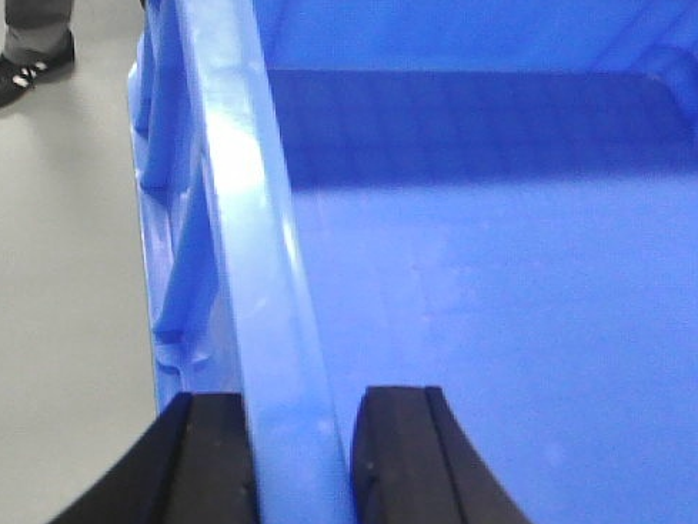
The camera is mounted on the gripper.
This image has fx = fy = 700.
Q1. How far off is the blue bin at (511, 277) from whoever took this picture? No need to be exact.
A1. About 34 centimetres

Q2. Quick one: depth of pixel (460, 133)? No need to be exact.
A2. About 36 centimetres

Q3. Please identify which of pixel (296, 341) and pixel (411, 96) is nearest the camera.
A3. Pixel (296, 341)

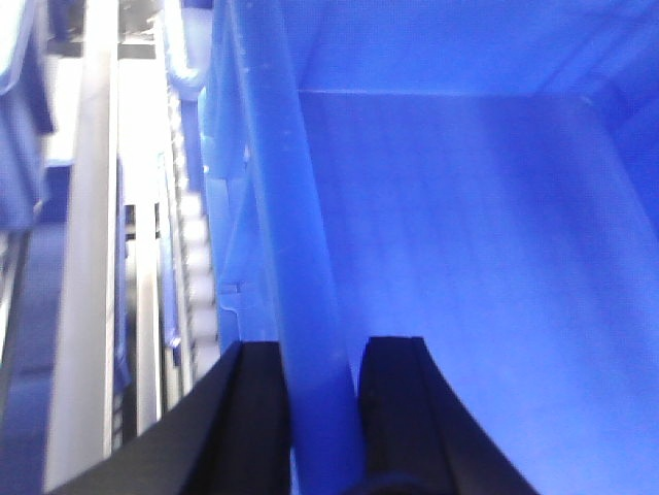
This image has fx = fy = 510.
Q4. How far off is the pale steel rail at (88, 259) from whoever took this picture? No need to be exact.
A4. About 41 centimetres

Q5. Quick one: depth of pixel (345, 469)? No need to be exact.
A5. About 9 centimetres

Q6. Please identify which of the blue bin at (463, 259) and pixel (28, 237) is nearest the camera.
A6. The blue bin at (463, 259)

